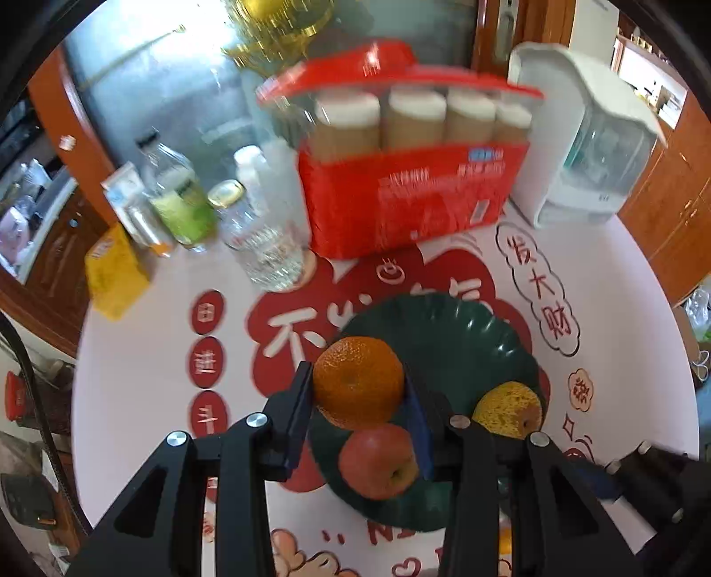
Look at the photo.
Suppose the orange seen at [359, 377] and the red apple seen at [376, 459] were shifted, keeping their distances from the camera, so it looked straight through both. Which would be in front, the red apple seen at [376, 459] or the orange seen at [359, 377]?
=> the orange
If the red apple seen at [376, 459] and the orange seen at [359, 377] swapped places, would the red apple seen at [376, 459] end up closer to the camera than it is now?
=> yes
